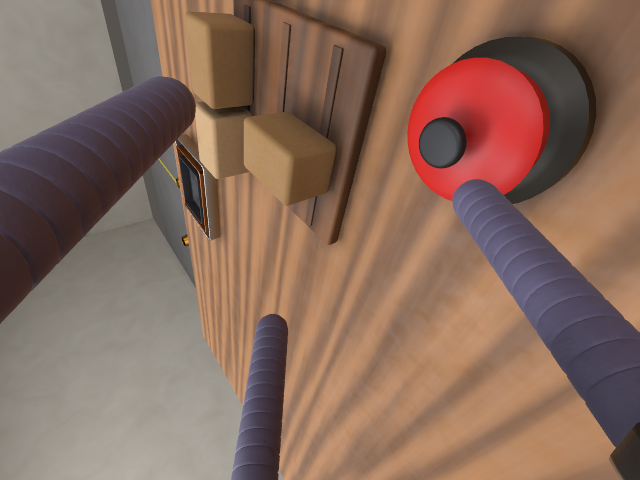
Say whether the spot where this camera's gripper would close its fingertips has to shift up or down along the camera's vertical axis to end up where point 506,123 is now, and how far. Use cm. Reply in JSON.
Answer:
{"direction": "up", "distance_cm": 5.2}

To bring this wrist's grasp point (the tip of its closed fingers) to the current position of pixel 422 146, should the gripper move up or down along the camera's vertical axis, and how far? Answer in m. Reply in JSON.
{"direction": "up", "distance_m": 0.046}

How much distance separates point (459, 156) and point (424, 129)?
2.6 centimetres

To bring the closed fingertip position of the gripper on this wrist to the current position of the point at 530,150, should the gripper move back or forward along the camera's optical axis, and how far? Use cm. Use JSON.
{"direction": "forward", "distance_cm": 2.8}

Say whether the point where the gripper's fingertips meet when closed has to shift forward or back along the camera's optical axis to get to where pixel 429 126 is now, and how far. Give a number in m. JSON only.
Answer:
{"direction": "forward", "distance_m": 0.041}

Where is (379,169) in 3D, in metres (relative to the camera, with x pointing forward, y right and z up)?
(0.316, 0.058, 0.069)

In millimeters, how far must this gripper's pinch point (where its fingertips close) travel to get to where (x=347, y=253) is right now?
266

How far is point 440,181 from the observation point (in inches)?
8.29

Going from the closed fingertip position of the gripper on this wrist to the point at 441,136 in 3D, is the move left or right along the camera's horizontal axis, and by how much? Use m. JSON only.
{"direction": "right", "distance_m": 0.071}

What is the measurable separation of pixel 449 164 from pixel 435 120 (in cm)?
2.5

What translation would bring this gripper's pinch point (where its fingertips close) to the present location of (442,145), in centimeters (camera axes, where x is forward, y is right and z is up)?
(3.8, 7.2, 4.4)

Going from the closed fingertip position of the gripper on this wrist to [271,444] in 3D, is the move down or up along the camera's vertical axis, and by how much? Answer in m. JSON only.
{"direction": "down", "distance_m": 0.085}

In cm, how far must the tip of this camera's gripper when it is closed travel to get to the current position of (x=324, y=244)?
29.6

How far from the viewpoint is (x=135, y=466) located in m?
3.700

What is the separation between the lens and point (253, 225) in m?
0.603

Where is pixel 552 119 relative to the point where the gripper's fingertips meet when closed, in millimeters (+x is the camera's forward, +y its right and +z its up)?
(37, 132, 57)

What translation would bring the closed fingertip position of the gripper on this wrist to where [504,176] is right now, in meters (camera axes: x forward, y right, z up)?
(0.039, 0.107, 0.027)

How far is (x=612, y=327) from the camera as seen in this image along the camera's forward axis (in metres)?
0.068

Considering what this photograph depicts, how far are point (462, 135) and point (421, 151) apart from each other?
0.025m

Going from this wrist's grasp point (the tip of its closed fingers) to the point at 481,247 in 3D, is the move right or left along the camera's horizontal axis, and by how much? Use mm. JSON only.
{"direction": "right", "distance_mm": 58}
